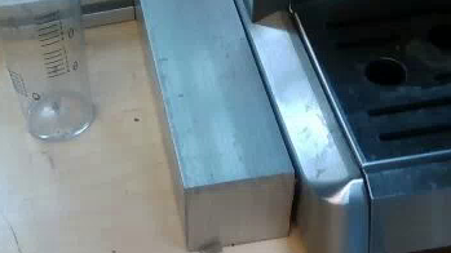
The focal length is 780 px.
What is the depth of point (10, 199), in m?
0.426
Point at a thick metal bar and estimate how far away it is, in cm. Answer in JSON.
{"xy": [225, 146], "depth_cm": 36.6}
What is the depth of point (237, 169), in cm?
35.6
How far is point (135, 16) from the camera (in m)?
0.508
